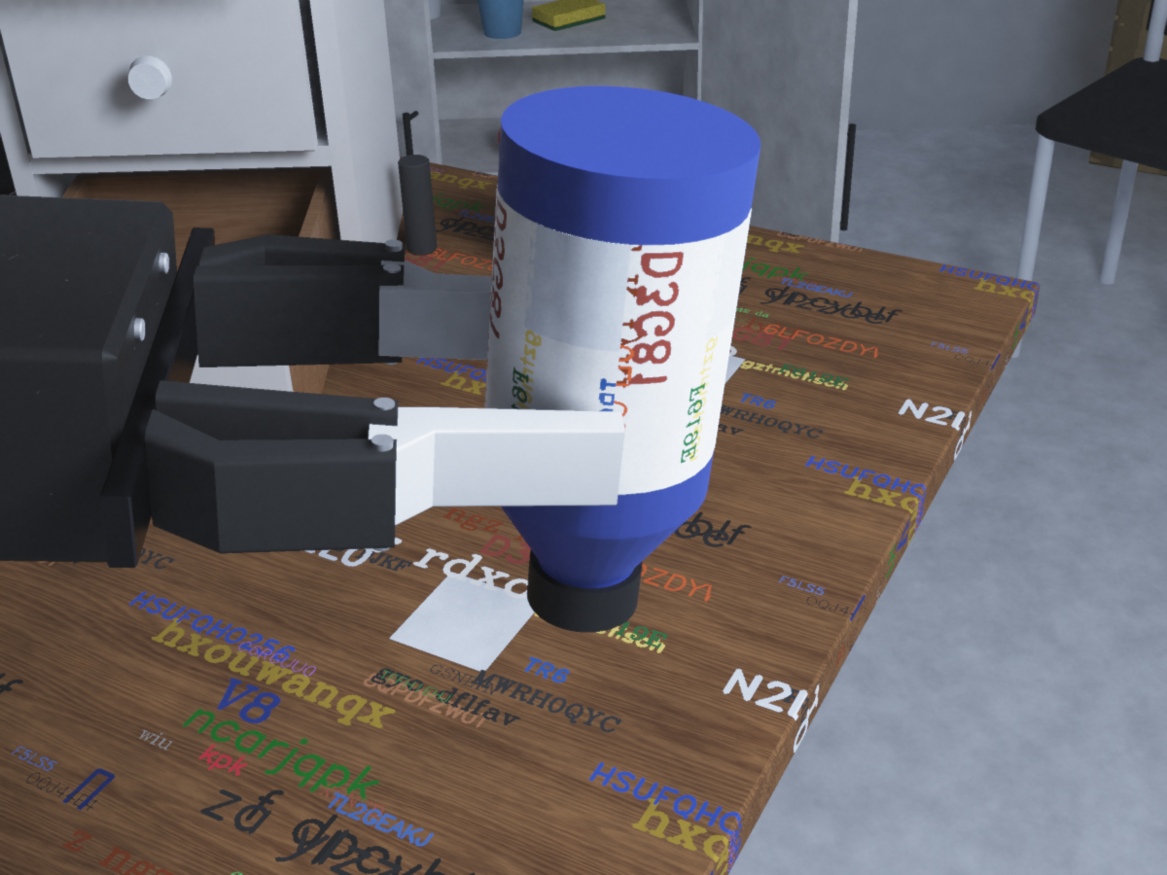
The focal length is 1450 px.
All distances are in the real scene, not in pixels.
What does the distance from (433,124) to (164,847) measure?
5.317 feet

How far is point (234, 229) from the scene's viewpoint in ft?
3.579

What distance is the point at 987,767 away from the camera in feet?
6.063

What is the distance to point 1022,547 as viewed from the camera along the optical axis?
7.275ft

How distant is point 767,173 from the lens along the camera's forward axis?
87.37 inches

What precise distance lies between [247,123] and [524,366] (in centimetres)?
71.2

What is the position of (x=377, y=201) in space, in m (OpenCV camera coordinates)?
(-0.160, -0.184, 1.126)

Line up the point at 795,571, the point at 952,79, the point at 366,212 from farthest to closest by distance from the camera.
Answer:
1. the point at 952,79
2. the point at 366,212
3. the point at 795,571

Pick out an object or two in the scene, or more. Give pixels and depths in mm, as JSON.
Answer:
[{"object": "bottle", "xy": [617, 315], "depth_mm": 313}]

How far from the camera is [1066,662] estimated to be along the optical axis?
200.5 cm

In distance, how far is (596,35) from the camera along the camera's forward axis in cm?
233.3

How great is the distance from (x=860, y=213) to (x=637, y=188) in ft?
9.880

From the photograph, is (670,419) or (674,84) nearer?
(670,419)

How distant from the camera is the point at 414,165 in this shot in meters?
1.162

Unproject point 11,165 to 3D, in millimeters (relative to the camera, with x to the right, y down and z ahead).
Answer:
(-398, -189, 1007)

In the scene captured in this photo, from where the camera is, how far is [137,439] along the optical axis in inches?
11.89

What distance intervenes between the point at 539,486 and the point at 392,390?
719mm

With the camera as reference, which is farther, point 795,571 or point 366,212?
point 366,212
